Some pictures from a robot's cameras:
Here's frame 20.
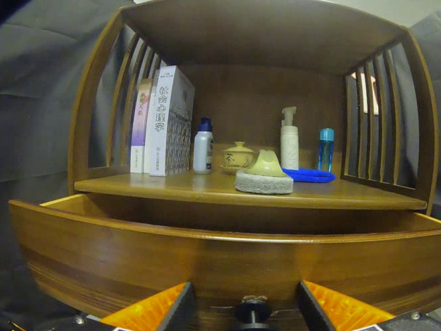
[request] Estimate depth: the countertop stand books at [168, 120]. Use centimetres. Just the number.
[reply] 40
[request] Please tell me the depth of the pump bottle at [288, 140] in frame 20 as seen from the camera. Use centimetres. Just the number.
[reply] 50
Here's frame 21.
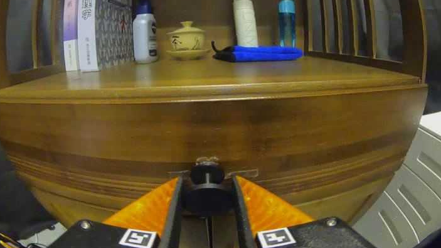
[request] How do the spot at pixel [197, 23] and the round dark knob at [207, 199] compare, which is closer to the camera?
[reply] round dark knob at [207, 199]
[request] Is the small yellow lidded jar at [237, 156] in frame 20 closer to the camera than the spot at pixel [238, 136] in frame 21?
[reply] No
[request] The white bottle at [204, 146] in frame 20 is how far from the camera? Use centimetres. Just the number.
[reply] 46
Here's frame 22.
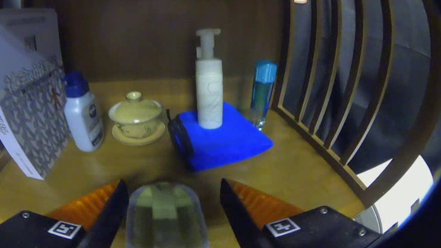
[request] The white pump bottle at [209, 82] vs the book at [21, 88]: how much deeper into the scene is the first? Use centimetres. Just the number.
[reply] 16
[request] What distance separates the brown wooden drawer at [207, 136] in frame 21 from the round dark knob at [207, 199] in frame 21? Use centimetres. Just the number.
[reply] 6
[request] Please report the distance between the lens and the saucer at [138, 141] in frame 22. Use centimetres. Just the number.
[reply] 27
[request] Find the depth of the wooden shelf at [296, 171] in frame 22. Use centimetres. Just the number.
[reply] 27
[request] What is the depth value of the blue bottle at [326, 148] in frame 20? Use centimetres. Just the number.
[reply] 48
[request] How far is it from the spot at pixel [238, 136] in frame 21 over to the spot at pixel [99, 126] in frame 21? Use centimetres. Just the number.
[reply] 12
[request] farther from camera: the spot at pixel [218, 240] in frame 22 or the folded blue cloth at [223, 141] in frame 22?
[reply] folded blue cloth at [223, 141] in frame 22
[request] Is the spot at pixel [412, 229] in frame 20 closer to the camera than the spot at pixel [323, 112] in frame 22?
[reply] Yes
